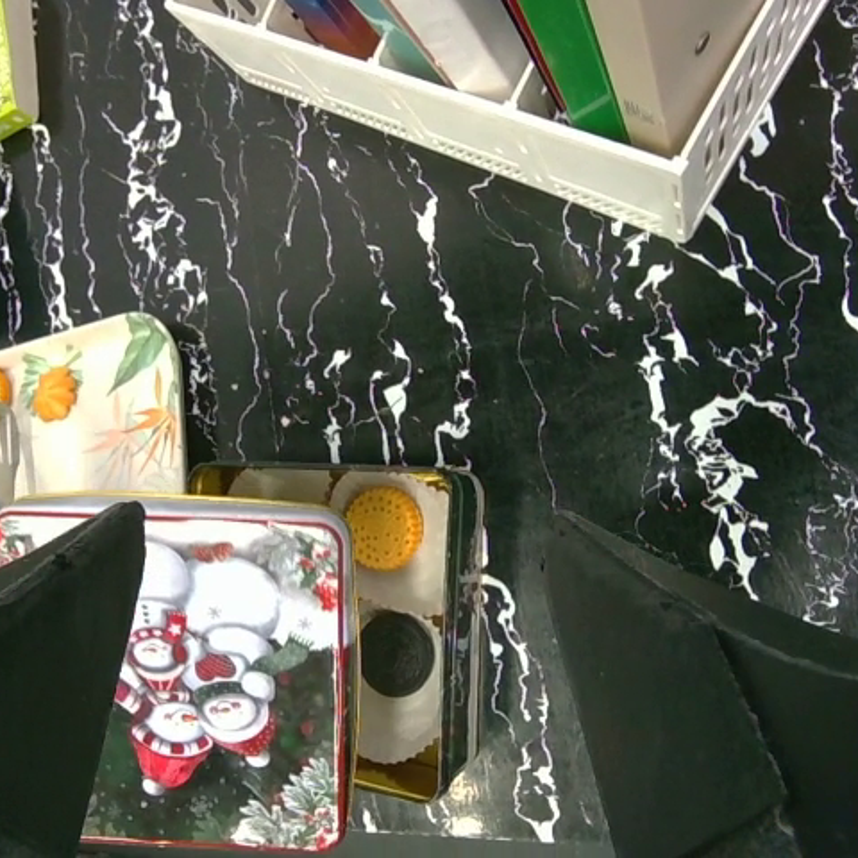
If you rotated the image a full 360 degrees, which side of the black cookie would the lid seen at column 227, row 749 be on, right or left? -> left
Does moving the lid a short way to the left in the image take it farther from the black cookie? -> yes
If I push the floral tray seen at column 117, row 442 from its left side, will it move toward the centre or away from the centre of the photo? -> toward the centre
